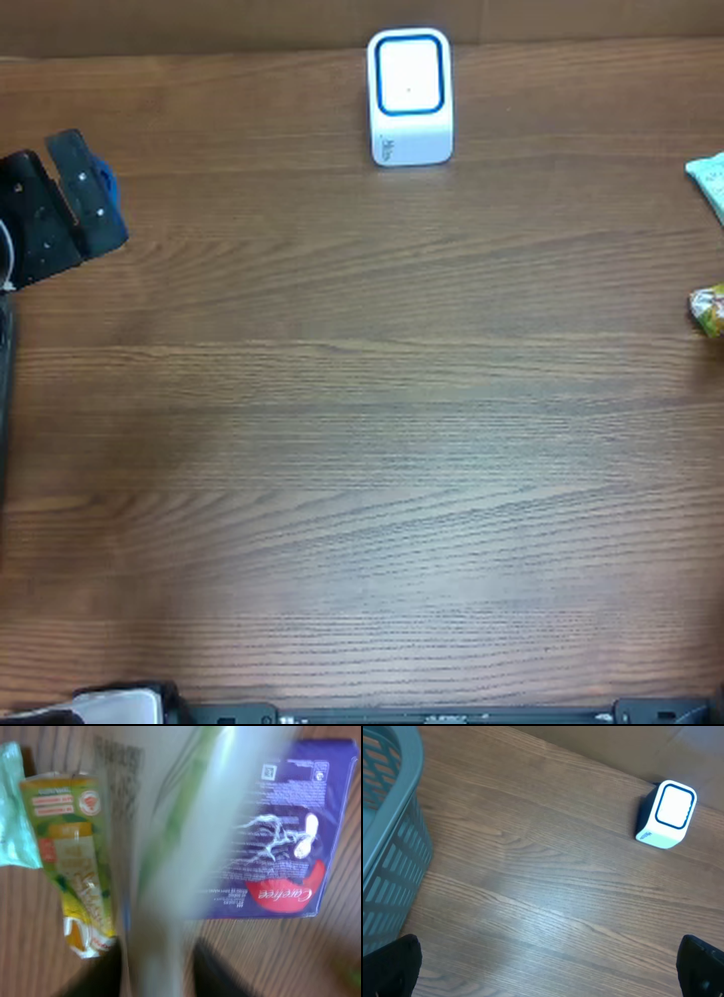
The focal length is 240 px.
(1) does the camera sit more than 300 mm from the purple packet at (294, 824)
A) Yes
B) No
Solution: B
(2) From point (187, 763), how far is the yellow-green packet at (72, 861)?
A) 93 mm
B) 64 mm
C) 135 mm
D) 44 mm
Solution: A
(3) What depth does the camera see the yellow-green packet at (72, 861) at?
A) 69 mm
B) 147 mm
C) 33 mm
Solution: B
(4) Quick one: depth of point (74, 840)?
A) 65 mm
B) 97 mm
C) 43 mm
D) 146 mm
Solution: D
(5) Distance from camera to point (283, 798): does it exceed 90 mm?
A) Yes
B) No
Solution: A
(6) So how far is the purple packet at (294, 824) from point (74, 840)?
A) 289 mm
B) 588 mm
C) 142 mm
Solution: C
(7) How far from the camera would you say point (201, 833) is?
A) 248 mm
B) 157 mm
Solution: B
